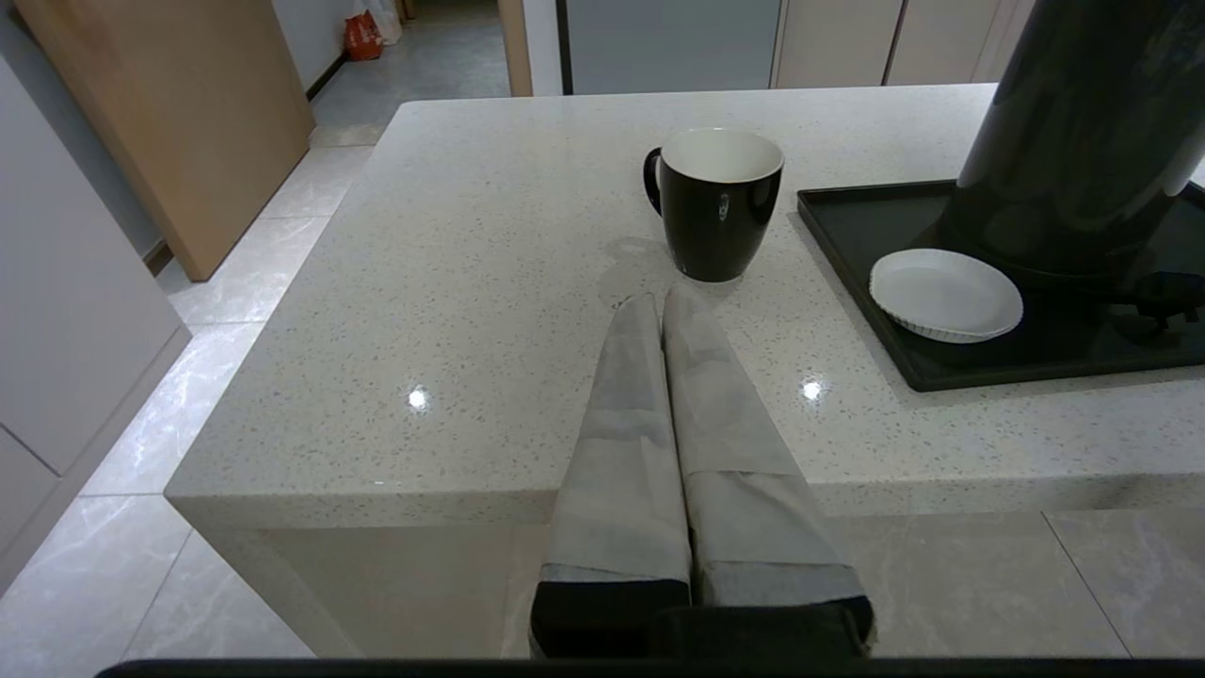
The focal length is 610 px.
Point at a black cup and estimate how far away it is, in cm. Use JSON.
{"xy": [713, 199], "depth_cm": 42.4}
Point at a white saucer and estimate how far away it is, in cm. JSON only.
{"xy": [939, 290], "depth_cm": 46.1}
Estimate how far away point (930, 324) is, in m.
0.437
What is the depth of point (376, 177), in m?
0.633
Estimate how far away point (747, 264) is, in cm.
48.9
